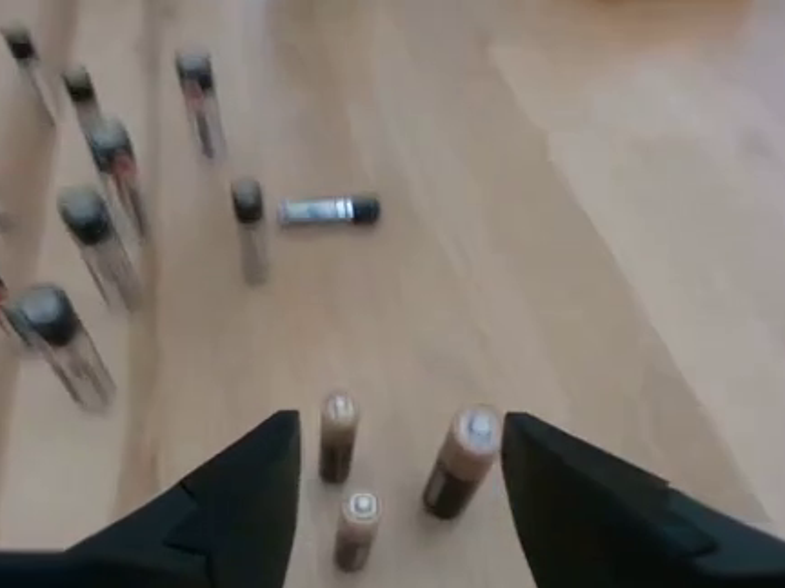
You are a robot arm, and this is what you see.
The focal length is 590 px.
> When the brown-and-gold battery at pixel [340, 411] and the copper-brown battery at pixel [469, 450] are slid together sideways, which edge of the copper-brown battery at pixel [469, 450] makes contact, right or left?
left
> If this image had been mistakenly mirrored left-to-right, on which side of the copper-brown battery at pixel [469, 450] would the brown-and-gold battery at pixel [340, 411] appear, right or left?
right
